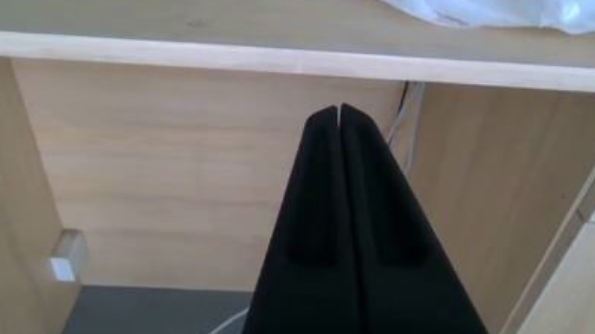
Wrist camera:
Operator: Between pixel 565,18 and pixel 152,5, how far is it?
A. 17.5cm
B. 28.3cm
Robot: B
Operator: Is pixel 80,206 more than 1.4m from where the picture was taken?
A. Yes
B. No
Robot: B
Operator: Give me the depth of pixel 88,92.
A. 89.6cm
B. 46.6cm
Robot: A
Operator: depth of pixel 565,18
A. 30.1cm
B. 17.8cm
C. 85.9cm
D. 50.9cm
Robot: A
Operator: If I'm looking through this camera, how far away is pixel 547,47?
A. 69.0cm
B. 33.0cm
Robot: B
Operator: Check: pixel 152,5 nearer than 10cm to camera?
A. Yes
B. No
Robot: B
